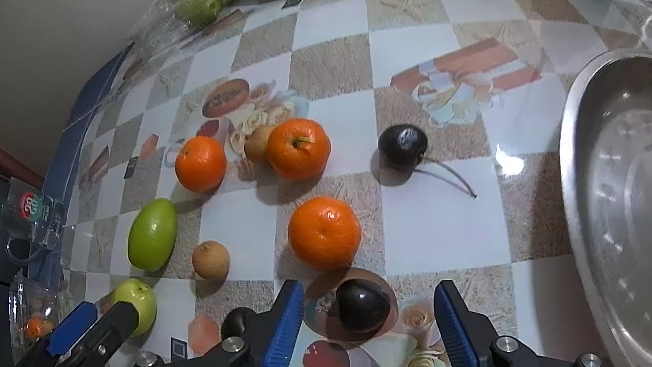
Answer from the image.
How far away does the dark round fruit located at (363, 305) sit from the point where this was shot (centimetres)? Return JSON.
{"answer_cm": 14}
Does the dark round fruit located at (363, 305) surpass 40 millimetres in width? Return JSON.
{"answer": false}
